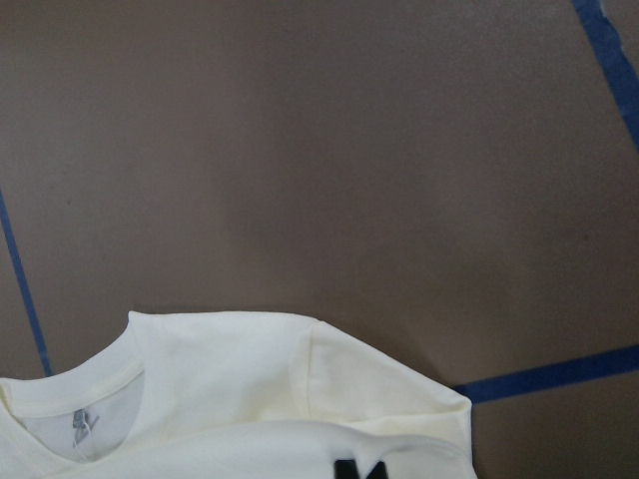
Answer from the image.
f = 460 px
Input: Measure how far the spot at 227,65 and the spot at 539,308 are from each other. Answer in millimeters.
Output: 209
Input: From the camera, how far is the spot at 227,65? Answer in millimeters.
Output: 267
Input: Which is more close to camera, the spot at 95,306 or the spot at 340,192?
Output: spot at 340,192
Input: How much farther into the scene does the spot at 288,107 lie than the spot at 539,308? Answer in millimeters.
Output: 49
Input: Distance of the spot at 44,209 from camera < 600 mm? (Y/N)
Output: Y
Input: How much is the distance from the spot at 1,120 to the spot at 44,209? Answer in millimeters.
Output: 85
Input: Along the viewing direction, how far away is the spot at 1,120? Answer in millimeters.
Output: 359
